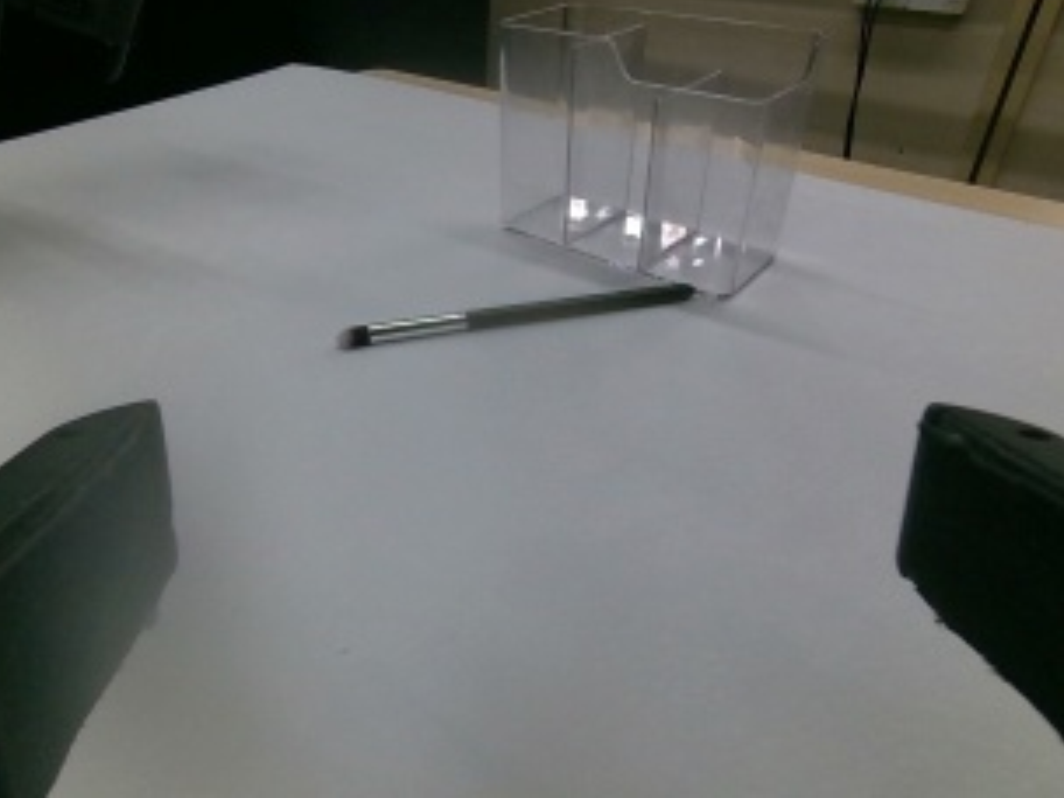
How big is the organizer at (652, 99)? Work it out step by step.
Actual size ≈ 13.0 cm
Edge pixels: (503, 130), (791, 166)
Apparent size = sqrt((791 - 503)^2 + (166 - 130)^2) = 290 px
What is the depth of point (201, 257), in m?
0.380
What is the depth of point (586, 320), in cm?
32.1
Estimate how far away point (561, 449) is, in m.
0.255
